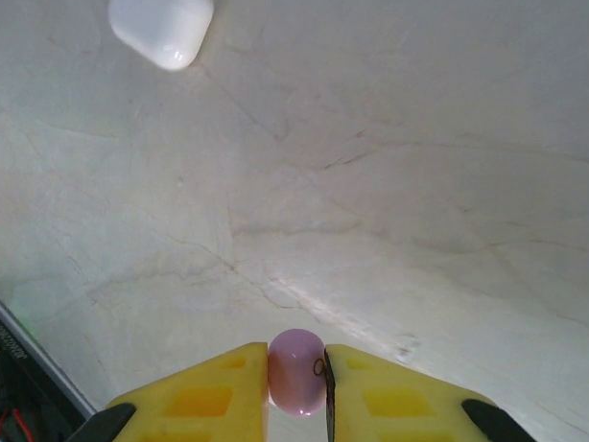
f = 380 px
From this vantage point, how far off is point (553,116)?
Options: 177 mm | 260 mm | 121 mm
121 mm
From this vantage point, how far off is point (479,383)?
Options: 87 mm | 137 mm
137 mm
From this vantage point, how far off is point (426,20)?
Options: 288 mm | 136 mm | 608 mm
136 mm
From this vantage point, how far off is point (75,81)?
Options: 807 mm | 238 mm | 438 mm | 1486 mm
238 mm
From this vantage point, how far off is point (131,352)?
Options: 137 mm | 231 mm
231 mm
